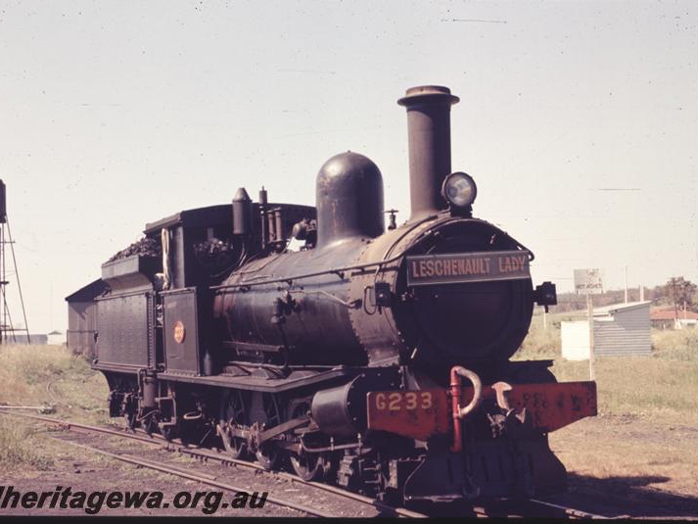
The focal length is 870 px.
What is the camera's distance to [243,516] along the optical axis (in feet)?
26.2

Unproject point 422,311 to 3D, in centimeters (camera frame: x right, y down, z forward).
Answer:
(72, 49, 850)

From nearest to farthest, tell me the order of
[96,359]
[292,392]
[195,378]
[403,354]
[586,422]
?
[403,354], [292,392], [195,378], [586,422], [96,359]

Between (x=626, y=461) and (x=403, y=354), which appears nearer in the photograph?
(x=403, y=354)

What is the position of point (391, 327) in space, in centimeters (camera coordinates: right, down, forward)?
(41, 63, 842)

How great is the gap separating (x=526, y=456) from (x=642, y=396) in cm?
1011

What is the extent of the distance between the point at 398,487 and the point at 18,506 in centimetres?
381

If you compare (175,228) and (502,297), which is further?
(175,228)

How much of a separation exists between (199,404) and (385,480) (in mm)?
5192

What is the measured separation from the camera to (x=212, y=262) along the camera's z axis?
1308cm

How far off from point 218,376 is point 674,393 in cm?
1110

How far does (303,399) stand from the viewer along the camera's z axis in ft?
31.7

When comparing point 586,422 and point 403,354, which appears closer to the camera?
point 403,354

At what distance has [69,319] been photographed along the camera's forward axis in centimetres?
3916

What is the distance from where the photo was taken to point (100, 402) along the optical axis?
21876 mm

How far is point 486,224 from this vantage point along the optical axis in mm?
8991

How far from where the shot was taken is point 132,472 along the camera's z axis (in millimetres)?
11193

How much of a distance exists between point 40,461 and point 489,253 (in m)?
6.78

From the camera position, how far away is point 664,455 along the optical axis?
38.3ft

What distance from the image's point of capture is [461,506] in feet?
28.4

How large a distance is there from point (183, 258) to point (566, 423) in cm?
646

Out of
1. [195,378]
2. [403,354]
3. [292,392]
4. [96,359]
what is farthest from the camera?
[96,359]

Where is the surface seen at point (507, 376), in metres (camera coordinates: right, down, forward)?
(1.64, 1.18, 9.02)
